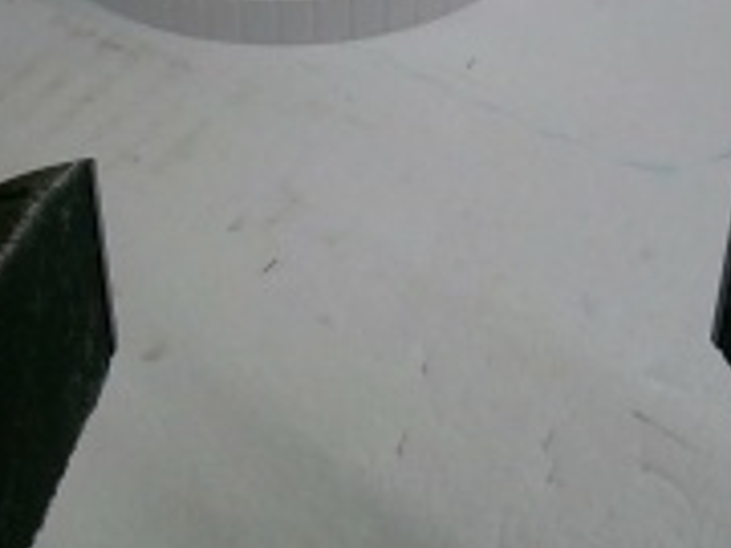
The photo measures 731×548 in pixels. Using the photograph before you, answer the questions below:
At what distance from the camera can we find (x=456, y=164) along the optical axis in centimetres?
21.8

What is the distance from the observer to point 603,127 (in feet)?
0.745

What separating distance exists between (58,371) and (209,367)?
3.37 inches

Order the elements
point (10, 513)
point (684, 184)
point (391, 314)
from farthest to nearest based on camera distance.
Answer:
point (684, 184)
point (391, 314)
point (10, 513)

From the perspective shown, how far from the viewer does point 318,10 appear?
242 millimetres

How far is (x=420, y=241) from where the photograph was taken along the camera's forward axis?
0.662 feet

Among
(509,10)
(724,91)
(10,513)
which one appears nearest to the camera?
(10,513)

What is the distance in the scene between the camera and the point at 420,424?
0.173 metres

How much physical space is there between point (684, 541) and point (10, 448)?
12.2 centimetres

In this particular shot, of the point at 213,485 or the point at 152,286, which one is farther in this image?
the point at 152,286

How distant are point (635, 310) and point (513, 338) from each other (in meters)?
0.028

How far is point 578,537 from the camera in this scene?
0.521 feet

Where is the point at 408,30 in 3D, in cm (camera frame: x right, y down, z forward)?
(1.2, -7.0, 25.2)

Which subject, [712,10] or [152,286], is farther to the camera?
[712,10]

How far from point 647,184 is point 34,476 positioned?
0.550 ft

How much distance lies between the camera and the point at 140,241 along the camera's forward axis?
0.201 metres

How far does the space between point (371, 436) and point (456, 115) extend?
0.314 ft

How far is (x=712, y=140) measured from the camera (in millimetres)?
225

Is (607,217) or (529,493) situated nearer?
(529,493)

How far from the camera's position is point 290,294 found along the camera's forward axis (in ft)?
0.630

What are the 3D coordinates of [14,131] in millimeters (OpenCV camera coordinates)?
(-90, -36, 224)

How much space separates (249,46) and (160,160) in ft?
0.161

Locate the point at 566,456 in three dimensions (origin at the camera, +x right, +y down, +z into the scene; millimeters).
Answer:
(38, 35, 169)
